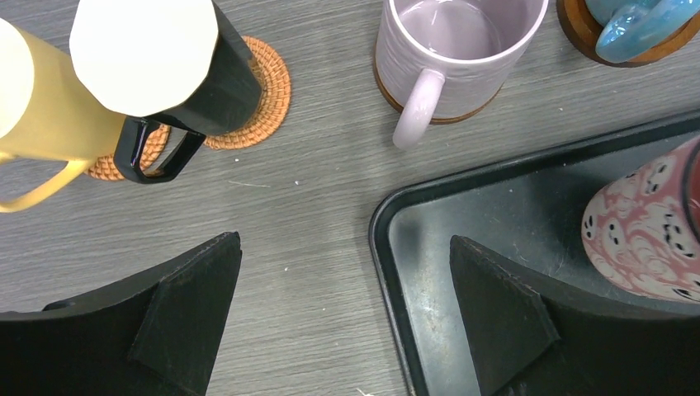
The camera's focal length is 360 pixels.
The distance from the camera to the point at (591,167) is 28.4 cm.
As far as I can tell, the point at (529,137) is 28.9 cm from the camera.
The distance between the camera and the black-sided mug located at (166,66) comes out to 18.8 cm.
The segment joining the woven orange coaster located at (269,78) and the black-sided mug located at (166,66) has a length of 11.8 cm.
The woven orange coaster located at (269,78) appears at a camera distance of 29.8 cm.
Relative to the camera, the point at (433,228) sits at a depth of 29.0 cm.
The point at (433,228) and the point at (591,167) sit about 13.5 cm from each other.
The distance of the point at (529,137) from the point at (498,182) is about 4.6 cm.
